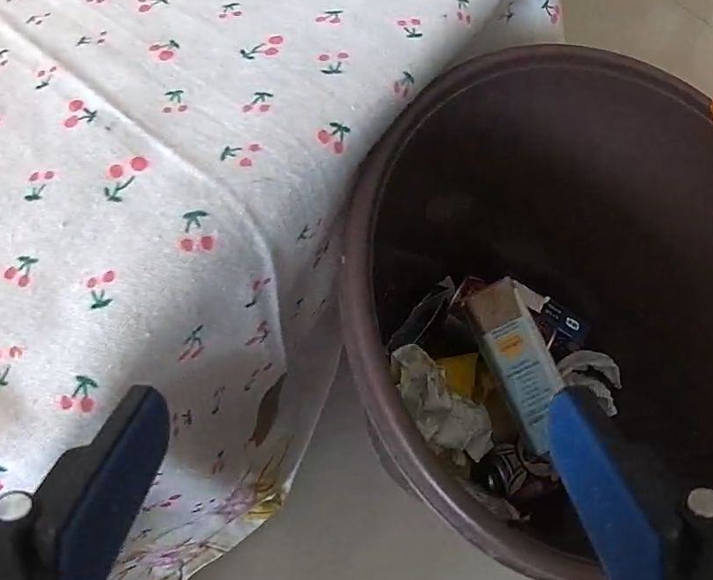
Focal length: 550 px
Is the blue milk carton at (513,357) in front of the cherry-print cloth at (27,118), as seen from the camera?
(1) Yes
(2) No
2

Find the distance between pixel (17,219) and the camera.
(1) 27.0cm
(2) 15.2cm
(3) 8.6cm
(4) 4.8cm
2

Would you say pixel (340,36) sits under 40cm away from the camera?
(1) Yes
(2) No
1

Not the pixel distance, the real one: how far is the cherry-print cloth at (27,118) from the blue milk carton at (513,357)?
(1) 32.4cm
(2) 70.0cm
1

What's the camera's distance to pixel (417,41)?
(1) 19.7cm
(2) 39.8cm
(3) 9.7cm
1

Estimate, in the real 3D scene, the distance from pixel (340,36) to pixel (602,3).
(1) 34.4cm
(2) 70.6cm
2

